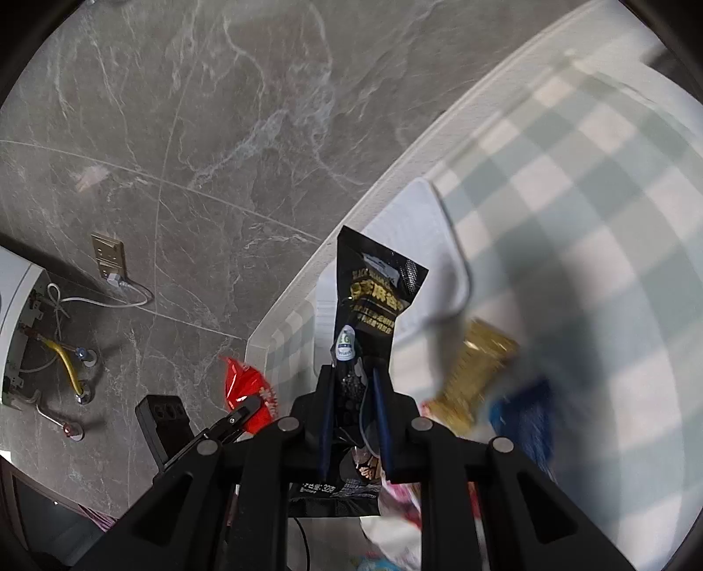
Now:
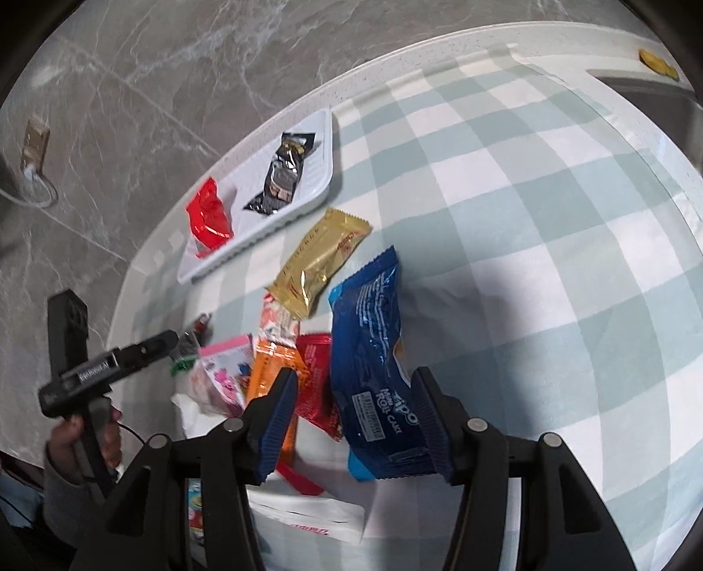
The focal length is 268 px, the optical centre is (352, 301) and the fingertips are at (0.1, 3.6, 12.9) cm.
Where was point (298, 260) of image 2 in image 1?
[456, 385]
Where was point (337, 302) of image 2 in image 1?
[498, 423]
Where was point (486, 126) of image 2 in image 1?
[597, 189]
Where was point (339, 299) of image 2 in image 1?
[501, 421]
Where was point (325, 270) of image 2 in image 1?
[483, 392]
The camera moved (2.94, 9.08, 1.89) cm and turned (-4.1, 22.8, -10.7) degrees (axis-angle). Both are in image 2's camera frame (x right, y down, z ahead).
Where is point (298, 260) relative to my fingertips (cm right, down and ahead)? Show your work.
In image 1: (456, 385)
Lens distortion: too large to triangulate
Depth by eye ≈ 20.0 cm
Right of the camera ≈ -4.1 cm
Down from the camera ≈ -3.2 cm
From the fingertips = (right, down, depth) - fingertips = (-4.1, -3.2, 20.0) - (0.1, 3.6, 12.9) = (-4.2, -6.8, 7.1) cm
Between the fingers? no
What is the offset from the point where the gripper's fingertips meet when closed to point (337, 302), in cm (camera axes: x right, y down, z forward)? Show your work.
In image 1: (498, 423)
Lens distortion: too large to triangulate
Depth by eye ≈ 17.1 cm
Right of the camera = (x - centre x) * depth / focal length = (337 - 352) * 17.1 / 268 = -1.0 cm
Down from the camera = (y - centre y) * depth / focal length = (302 - 301) * 17.1 / 268 = 0.1 cm
From the fingertips = (right, down, depth) - fingertips = (-1.0, 0.1, 17.1) - (0.1, 3.6, 12.9) = (-1.1, -3.5, 4.2) cm
Between the fingers? no
